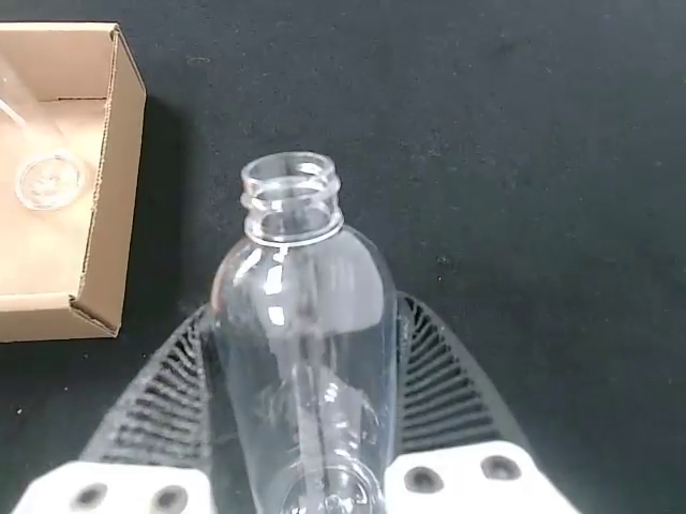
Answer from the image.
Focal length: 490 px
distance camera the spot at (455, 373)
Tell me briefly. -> Approximately 0.098 meters.
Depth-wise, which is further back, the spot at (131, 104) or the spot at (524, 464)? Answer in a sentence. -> That's the spot at (131, 104).
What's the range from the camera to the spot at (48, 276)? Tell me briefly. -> 0.251 meters, roughly.
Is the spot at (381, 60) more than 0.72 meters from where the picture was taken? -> no
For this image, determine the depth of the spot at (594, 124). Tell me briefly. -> About 0.284 meters from the camera.
